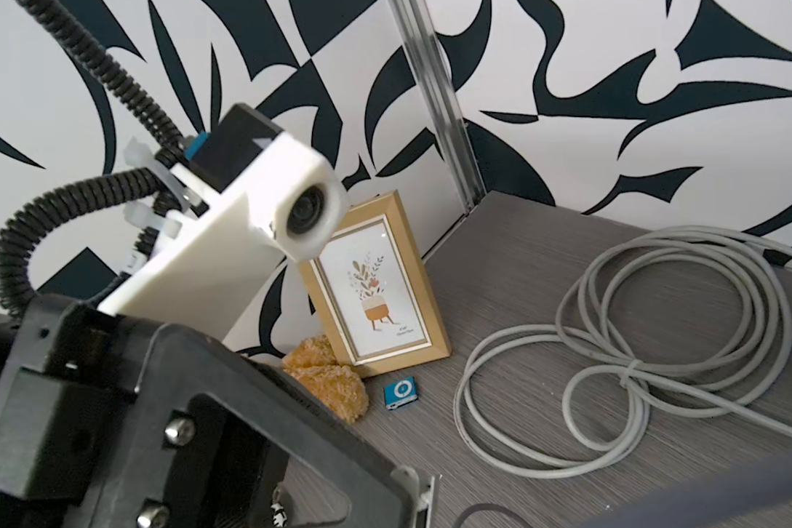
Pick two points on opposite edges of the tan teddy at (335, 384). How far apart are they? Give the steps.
Physical size: about 11.8 cm
Edge pixels: (297, 346), (364, 413)
Apparent size = sqrt((364 - 297)^2 + (413 - 346)^2) = 95 px
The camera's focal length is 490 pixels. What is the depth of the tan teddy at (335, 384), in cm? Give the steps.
Depth = focal length * physical size / apparent size = 490 * 11.8 / 95 = 60.9 cm
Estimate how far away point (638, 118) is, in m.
0.523
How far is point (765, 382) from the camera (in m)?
0.423
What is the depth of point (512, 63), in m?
0.590
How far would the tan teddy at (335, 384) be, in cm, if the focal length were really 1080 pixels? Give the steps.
Depth = focal length * physical size / apparent size = 1080 * 11.8 / 95 = 134.1 cm
